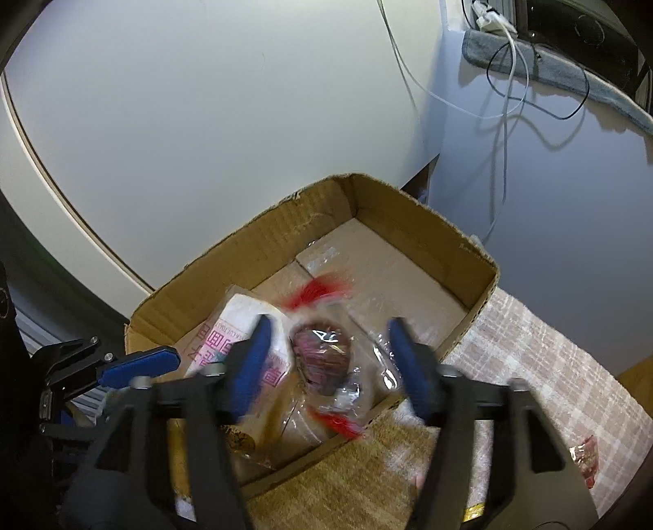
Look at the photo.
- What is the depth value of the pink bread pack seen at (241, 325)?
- roughly 6.7 inches
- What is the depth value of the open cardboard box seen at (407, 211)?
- roughly 7.8 inches
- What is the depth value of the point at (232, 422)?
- roughly 2.4 inches
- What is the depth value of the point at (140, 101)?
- roughly 4.9 inches
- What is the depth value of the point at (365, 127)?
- roughly 12.9 inches
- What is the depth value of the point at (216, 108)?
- roughly 7.0 inches
